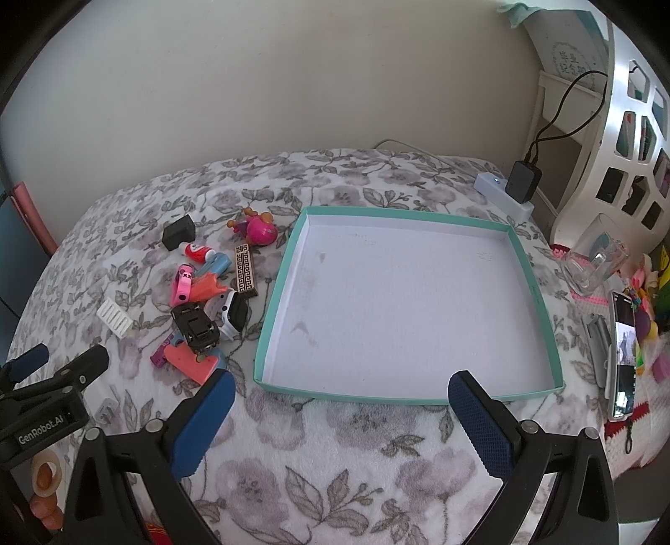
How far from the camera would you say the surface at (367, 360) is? 0.234 meters
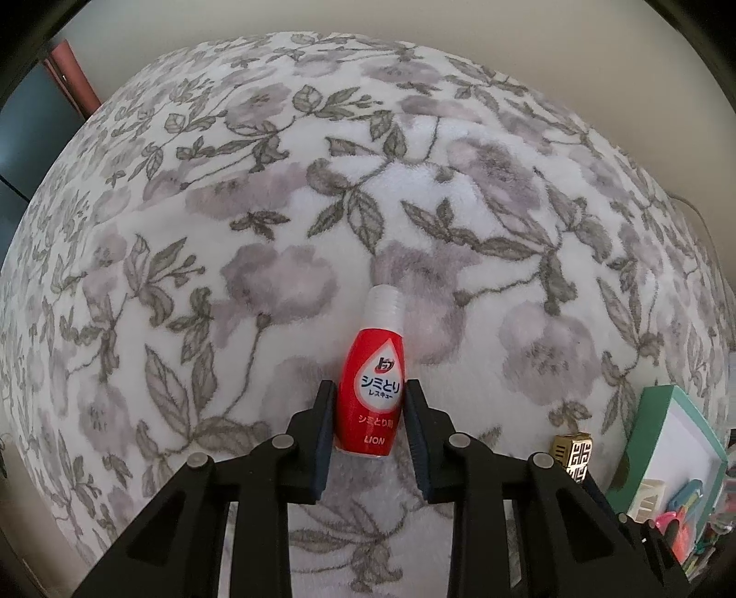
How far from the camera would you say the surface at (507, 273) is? 0.145 meters
